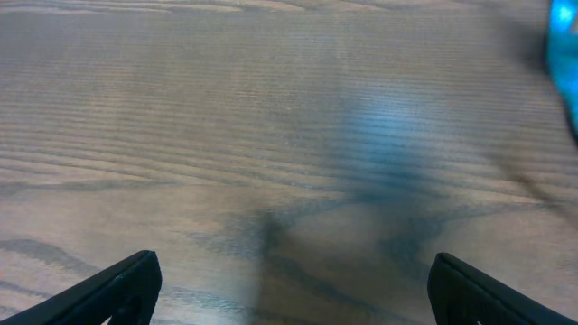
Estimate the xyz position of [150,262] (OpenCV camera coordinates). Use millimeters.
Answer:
(-44, 31, 92)

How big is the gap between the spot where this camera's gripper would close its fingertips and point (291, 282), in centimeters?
8.8

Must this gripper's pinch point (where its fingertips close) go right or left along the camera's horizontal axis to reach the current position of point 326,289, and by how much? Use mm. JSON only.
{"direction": "right", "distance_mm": 22}

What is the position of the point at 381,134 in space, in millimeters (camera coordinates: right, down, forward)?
(65, -20, 212)

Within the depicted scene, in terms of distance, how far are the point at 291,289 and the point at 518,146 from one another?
0.18m

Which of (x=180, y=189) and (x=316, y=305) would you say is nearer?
(x=316, y=305)

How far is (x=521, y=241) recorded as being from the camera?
0.565 feet

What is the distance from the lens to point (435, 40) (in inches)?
9.68

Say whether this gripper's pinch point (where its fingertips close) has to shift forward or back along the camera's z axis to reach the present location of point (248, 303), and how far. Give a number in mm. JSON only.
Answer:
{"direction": "forward", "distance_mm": 77}

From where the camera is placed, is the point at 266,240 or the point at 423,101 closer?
the point at 266,240

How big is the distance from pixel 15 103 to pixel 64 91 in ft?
0.14

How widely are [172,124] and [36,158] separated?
0.11m

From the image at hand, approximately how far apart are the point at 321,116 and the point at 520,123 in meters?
0.14

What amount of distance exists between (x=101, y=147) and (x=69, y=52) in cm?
12.8

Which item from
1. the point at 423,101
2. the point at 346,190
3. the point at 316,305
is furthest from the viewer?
the point at 423,101

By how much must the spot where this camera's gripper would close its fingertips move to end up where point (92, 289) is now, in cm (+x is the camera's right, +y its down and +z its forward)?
(-4.5, -0.4, -2.8)

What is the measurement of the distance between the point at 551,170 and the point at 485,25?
0.14 meters

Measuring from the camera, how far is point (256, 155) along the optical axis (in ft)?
0.70

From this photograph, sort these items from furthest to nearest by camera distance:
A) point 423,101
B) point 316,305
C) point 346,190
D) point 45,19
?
point 45,19, point 423,101, point 346,190, point 316,305

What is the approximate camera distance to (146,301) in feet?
0.29

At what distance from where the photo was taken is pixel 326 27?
26.5cm

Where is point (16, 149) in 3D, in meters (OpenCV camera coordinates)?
(-0.225, -0.011, 0.238)

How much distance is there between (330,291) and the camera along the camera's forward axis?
0.560 feet

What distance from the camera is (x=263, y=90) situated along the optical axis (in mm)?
240

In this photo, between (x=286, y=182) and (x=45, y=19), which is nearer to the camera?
(x=286, y=182)

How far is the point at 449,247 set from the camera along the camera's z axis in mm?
174

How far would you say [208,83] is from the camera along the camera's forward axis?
9.80 inches
